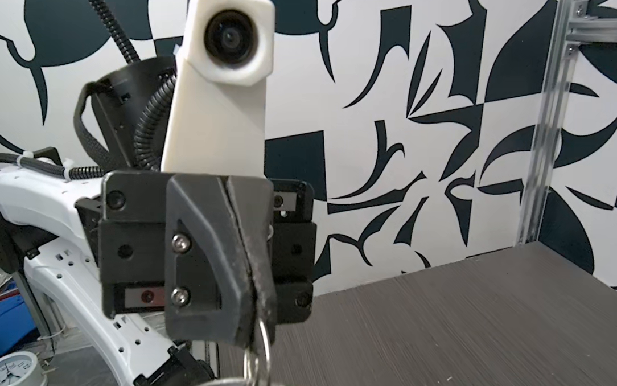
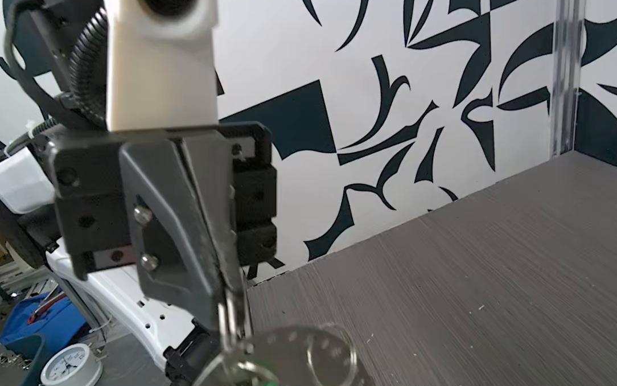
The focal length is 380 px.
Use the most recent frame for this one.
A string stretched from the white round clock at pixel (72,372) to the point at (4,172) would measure 38 cm.
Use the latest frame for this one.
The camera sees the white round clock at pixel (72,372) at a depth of 61 cm.
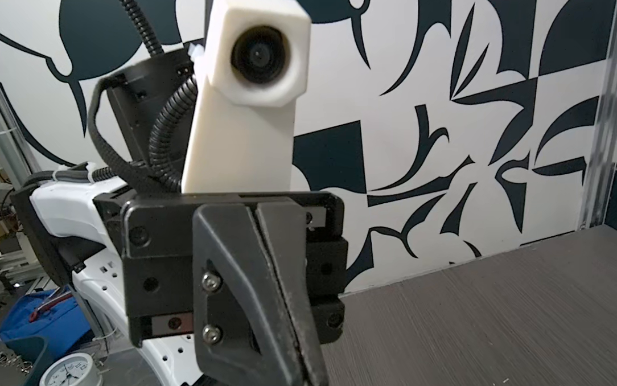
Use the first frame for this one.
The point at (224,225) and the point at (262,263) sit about 2 cm from each other.
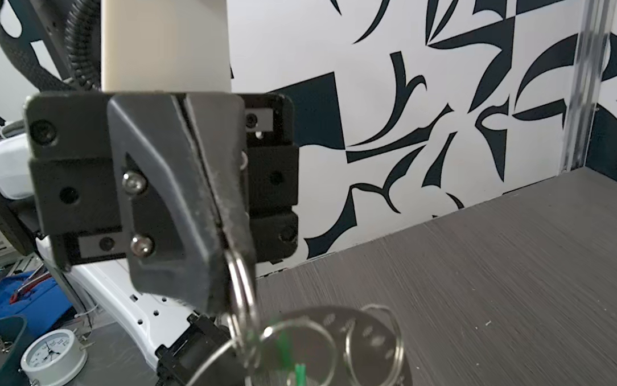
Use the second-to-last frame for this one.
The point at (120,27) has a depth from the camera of 56 cm.
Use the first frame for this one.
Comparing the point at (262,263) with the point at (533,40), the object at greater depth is the point at (533,40).
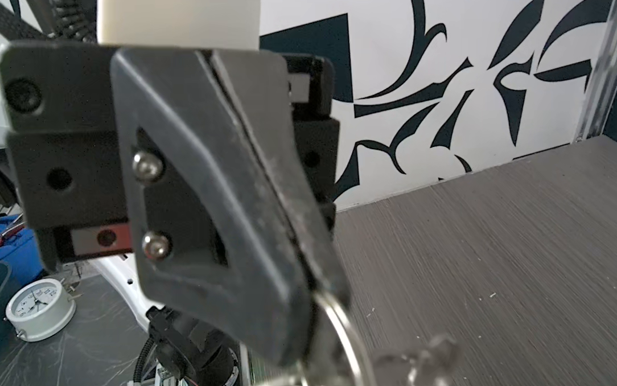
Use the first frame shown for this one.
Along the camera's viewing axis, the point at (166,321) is 15 cm out.
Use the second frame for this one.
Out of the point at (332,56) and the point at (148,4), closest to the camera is the point at (148,4).
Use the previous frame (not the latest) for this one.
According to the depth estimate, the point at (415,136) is 75 cm from the camera.
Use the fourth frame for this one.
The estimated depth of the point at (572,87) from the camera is 78 cm.
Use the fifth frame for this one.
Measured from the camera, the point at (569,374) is 42 cm away.
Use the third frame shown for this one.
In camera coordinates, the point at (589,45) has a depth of 71 cm.
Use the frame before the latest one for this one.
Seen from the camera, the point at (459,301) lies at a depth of 57 cm.
